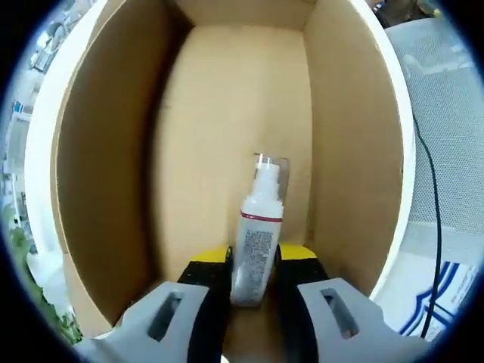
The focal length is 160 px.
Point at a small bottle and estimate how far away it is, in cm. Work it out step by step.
Location: (262, 207)
Edges: (238, 227), (279, 234)
Span in pixels = sqrt((279 - 238)^2 + (234 - 227)^2) = 42 px
Actual span: about 2.7 cm
Distance = focal length * actual span / span in pixels = 160 * 2.7 / 42 = 10.3 cm
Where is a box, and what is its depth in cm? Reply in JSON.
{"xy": [185, 87], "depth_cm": 11.8}
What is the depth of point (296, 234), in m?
0.127
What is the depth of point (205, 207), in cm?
12.3
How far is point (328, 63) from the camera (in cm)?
8.5
